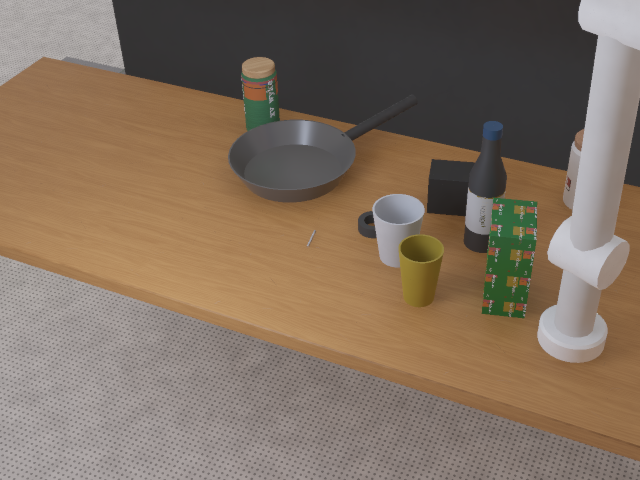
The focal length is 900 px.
Which one is closer up, the point at [373, 387] or the pan at [300, 155]? Use a full sentence. Between the point at [373, 387] and the pan at [300, 155], the one closer to the camera is the pan at [300, 155].
camera to the cup at [420, 273] distance pls
Use a full sentence. In camera coordinates, the cup at [420, 273] has a depth of 137 centimeters.
The jar at [260, 92] or the point at [461, 410]: which one is farther away from the camera? Use a full sentence. For the jar at [260, 92] versus the point at [461, 410], the deeper object is the point at [461, 410].
Of the point at [381, 469] and the bottle at [484, 188], which lies nearer to the camera? Use a full sentence. Depth-wise, of the point at [381, 469] and the bottle at [484, 188], the nearer is the bottle at [484, 188].
What depth does the camera see the point at [28, 174] at? Use a full sentence. In camera coordinates, the point at [28, 174] has a depth of 175 centimeters.
How far from the camera would you say the point at [605, 36] is? Use a full sentence. Relative to the camera, the point at [605, 36] sits at a depth of 102 centimeters.
Please give distance of the cup at [420, 273] from the point at [373, 387]. Use a full sentence. In the real scene, the cup at [420, 273] and the point at [373, 387] are separated by 122 centimeters, point to point.
